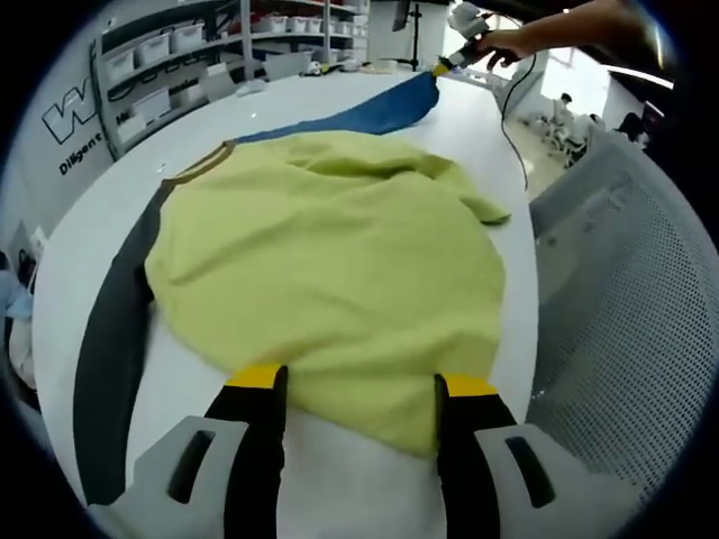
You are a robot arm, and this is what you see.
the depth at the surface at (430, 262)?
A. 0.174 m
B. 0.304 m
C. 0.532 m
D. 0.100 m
A
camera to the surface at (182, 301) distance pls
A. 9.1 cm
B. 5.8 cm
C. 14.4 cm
C
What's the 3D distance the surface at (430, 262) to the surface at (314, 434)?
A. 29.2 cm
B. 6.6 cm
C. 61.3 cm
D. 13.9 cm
D
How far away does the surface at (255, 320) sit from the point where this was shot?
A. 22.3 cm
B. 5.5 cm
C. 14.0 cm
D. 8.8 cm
C
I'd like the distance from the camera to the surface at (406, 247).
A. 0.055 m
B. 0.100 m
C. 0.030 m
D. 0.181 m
D
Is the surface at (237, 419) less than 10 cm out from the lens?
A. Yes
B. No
A
